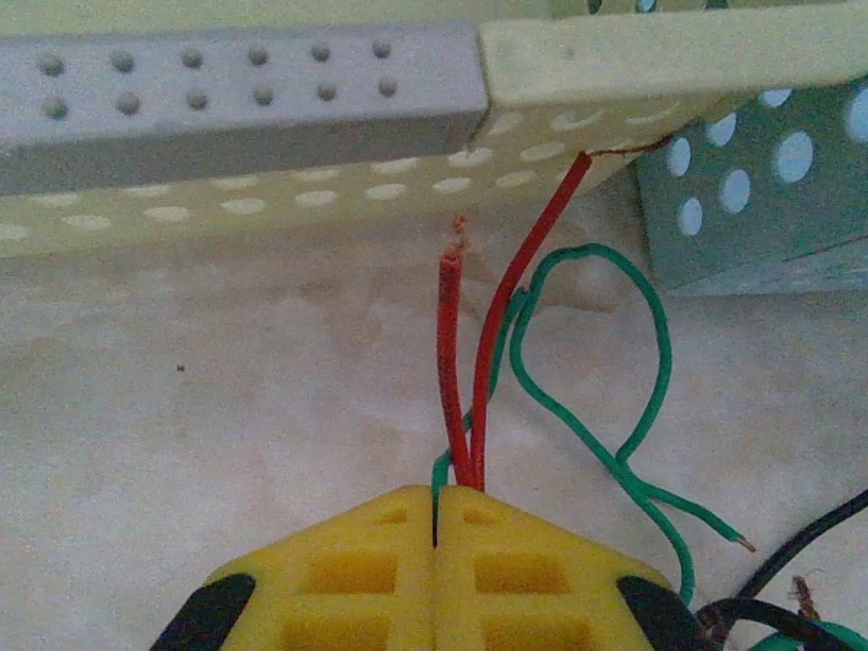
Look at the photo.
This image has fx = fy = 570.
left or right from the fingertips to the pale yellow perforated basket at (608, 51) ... right
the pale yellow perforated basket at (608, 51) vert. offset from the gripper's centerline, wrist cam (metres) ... up by 0.07
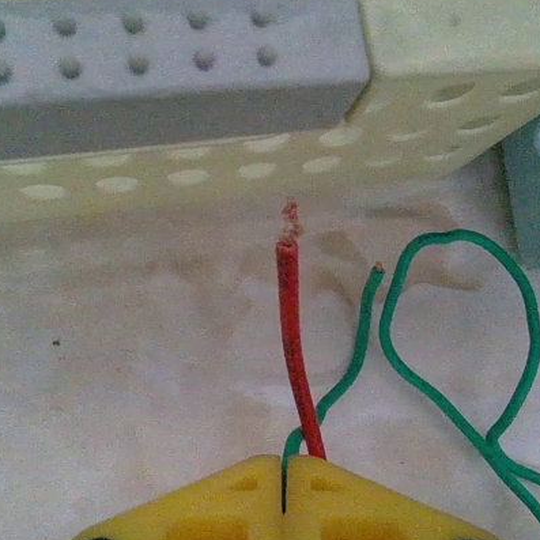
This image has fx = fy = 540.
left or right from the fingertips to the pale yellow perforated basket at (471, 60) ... right
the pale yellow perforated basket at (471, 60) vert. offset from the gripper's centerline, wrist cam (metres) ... up by 0.07
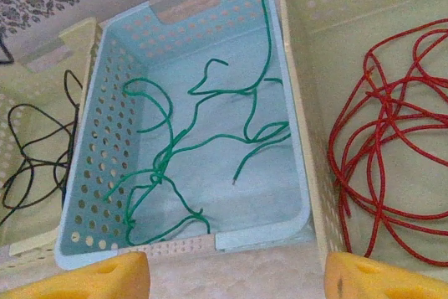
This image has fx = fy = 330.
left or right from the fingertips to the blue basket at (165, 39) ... left
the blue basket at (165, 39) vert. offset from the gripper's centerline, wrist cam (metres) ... up by 0.01
